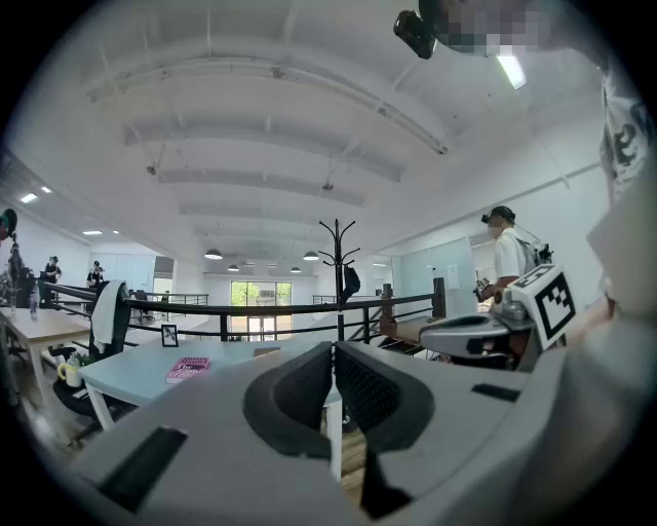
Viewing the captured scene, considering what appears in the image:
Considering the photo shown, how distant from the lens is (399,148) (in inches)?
95.07

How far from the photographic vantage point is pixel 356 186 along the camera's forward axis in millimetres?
3696

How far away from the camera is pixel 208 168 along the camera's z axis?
2.666 meters

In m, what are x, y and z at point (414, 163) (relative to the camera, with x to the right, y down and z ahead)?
(1.813, -2.173, 2.774)

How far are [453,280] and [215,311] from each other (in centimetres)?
493.9

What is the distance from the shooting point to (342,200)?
4111mm

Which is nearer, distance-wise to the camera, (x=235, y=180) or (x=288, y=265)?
(x=235, y=180)

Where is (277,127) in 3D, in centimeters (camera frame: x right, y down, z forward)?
(-88.2, -227.0, 201.2)

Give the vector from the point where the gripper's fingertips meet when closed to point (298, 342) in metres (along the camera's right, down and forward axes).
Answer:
(-0.262, 0.566, 1.013)

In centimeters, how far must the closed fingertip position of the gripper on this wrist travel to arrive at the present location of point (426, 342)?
12.4

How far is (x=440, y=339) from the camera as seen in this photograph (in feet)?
0.469

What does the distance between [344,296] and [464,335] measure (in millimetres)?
1005

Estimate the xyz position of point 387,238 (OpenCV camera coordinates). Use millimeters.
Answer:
(1431, -629, 3733)

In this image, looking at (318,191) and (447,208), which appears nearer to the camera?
(447,208)

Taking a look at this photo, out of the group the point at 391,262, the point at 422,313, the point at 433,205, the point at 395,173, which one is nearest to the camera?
the point at 422,313

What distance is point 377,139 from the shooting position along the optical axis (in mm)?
2277

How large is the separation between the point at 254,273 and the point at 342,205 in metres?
5.057

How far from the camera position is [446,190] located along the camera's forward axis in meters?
2.259

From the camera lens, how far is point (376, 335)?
1621 mm

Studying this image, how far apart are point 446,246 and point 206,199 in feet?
23.157

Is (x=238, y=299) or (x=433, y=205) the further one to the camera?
(x=238, y=299)

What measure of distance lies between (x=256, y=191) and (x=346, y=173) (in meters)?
2.394

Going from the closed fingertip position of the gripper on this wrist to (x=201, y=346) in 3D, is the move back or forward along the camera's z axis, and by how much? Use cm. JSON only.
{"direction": "forward", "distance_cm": 71.0}

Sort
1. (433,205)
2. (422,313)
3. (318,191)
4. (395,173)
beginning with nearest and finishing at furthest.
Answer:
(422,313), (433,205), (395,173), (318,191)

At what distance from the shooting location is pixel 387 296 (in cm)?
352.8

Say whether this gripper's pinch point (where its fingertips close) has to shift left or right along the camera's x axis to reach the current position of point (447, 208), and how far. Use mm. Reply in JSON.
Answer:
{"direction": "right", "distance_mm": 2054}

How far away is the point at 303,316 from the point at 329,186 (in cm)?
645.7
